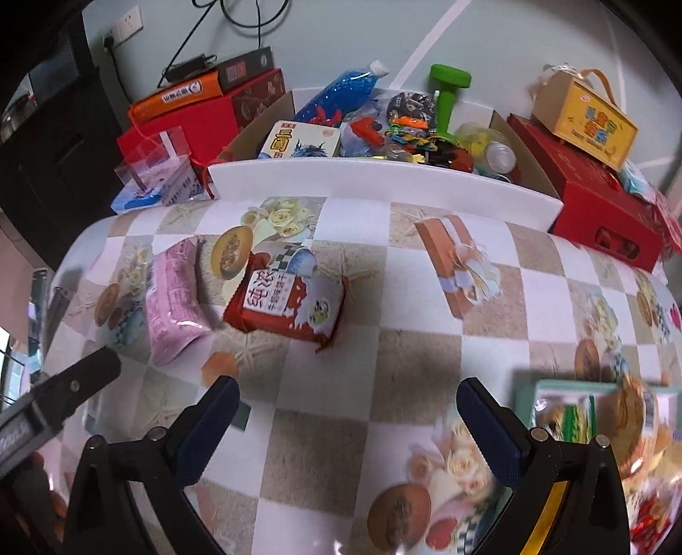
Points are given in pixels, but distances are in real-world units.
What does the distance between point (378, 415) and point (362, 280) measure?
0.319 ft

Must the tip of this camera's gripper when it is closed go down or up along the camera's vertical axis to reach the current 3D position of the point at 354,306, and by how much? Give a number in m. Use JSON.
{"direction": "up", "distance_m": 0.033}

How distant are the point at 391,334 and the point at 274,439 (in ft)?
0.348

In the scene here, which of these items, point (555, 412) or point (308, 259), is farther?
point (308, 259)

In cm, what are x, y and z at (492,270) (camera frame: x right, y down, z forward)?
(12.3, -2.5, 19.3)

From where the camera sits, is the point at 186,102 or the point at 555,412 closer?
the point at 555,412

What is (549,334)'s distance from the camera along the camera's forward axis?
0.554ft

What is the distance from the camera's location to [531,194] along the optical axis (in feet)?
0.671

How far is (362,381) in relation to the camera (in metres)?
0.165

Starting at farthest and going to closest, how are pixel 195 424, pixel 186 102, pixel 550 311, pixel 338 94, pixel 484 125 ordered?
1. pixel 484 125
2. pixel 338 94
3. pixel 186 102
4. pixel 550 311
5. pixel 195 424

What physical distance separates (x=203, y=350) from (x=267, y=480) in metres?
0.106

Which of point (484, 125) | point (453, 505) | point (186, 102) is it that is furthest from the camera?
point (484, 125)

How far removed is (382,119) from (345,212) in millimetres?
258

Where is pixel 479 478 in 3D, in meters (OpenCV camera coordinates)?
(0.088, 0.116, 0.127)

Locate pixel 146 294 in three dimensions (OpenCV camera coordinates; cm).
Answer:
(-15.6, -0.5, 16.3)

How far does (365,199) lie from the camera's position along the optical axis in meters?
0.241

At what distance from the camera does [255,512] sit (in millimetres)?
121

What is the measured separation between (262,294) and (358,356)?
7.6cm

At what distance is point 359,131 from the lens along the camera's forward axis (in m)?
0.330

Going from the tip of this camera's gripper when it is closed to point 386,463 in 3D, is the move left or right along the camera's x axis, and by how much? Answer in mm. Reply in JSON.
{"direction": "right", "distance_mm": 24}

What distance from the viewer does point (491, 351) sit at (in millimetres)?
168

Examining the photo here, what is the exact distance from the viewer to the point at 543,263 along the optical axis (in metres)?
0.195

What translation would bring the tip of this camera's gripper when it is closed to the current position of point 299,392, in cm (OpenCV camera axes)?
(-3.1, 2.3, 3.3)

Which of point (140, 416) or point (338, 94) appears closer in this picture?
point (140, 416)

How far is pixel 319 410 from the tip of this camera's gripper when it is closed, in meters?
0.046

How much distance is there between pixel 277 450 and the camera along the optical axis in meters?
0.143

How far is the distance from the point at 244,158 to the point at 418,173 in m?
0.234
